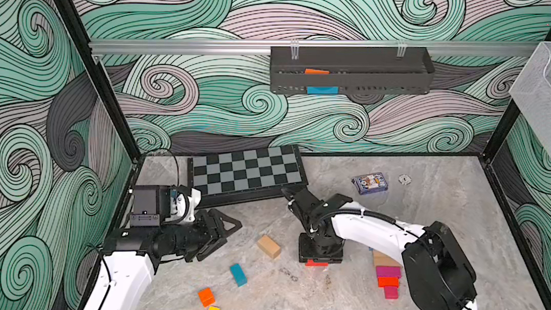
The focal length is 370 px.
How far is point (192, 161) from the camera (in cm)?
116.9
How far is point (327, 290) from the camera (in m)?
0.934
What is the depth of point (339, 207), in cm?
72.1
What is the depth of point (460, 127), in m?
1.213
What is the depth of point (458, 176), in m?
1.190
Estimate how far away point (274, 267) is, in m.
0.974
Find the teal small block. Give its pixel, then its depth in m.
(240, 278), 0.940 m
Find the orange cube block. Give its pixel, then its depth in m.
(206, 296), 0.896 m
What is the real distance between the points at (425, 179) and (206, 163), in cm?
69.1
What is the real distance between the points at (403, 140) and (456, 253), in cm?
71.5
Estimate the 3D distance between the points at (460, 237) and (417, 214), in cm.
13.0
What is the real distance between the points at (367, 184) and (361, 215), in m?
0.476
